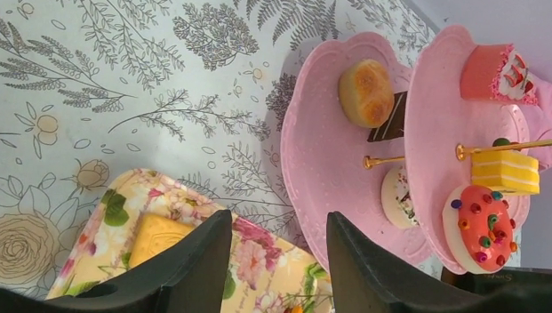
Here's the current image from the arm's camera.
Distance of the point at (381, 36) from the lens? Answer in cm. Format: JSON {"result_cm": 40.9}
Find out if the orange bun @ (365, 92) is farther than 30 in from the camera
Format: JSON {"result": false}
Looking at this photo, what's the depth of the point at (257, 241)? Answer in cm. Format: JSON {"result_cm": 30.0}
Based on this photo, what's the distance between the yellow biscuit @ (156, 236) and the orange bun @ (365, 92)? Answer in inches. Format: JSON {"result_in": 8.8}
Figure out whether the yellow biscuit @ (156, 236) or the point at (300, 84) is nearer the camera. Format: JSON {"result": "yellow biscuit @ (156, 236)"}
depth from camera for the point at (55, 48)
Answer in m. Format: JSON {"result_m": 0.232}
